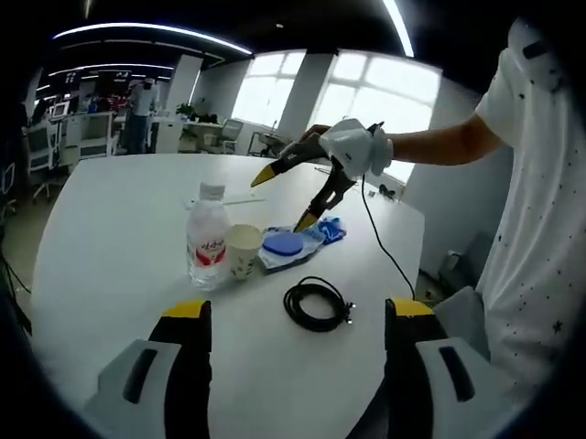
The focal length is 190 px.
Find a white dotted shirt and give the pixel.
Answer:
(540,229)

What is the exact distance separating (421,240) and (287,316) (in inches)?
35.49

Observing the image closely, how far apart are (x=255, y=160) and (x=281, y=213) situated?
0.72 metres

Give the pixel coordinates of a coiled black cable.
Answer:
[316, 305]

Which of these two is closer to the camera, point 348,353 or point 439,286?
point 348,353

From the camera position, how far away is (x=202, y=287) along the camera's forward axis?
267 millimetres

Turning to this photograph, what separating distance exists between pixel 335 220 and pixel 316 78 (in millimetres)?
3080

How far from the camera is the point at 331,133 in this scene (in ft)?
0.72

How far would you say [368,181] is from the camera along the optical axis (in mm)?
2466

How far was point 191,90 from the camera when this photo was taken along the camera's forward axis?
4.13 metres

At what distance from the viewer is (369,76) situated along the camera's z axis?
2.15 meters

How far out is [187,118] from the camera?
105.51 inches

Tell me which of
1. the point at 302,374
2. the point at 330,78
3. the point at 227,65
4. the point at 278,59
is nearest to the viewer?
the point at 302,374

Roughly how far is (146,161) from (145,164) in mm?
47

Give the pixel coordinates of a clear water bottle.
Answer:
(208, 236)

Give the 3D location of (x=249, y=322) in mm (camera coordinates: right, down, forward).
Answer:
(-72, 156, 250)

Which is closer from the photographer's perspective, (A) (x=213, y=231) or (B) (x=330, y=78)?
(A) (x=213, y=231)

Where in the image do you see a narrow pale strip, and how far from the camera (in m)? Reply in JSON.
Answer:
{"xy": [233, 199], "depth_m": 0.589}

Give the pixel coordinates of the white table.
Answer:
(110, 211)

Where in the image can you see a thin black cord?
(381, 247)

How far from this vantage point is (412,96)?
72.86 inches

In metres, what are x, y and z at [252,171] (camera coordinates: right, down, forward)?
(-0.233, -0.234, 0.936)

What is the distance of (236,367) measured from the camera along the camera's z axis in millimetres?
178
